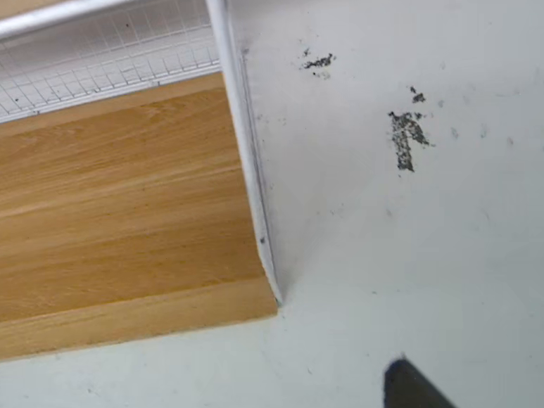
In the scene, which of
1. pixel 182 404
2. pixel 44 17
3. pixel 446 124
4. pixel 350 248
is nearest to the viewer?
pixel 44 17

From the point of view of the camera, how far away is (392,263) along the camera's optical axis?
0.33 m

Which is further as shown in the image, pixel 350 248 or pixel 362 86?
pixel 362 86

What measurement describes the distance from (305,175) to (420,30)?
157 millimetres

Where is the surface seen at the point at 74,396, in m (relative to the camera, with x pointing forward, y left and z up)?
(0.309, 0.127, -0.113)

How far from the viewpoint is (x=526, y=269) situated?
321 millimetres

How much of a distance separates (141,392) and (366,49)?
0.29 meters

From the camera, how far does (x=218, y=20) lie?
0.12 m

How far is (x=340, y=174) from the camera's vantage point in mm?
356

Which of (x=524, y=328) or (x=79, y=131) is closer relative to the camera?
(x=524, y=328)

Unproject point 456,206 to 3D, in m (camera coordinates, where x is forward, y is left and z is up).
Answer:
(0.339, -0.116, 0.002)

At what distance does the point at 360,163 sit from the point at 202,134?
0.388ft

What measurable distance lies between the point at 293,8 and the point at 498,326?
277 millimetres

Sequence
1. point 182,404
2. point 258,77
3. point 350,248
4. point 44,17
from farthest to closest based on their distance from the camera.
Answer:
point 258,77 → point 350,248 → point 182,404 → point 44,17

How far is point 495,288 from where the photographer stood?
318mm

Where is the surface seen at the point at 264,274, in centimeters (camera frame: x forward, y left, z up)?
(31.4, 0.7, -3.9)

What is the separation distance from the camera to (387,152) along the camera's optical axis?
35.9 centimetres

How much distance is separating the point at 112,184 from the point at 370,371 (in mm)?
206

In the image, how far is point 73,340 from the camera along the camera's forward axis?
0.31m

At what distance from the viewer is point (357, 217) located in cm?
34.2

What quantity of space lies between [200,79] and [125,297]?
176mm

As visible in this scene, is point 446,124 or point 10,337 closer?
point 10,337

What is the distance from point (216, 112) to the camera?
0.37m
